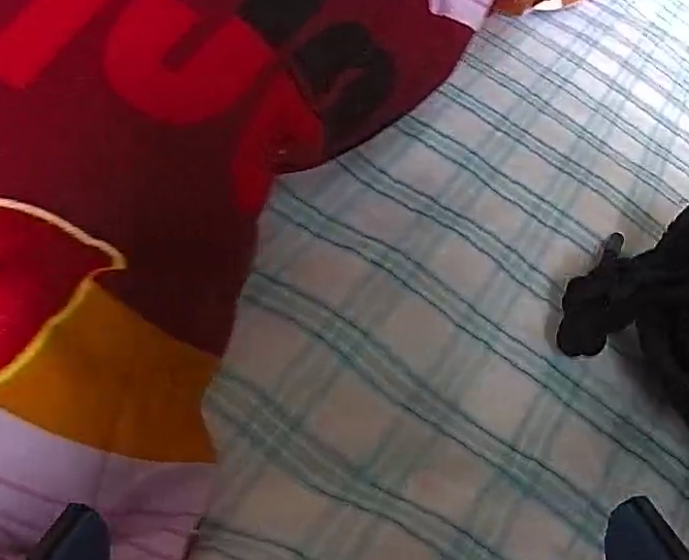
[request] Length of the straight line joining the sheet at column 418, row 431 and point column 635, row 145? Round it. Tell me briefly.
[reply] About 0.21 m apart.
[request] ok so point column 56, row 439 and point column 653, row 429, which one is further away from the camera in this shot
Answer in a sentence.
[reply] Point column 653, row 429, it's more distant.
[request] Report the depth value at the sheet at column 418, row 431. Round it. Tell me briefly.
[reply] 0.17 m, roughly.
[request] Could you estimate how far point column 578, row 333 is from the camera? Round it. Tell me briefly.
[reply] Around 0.20 m.
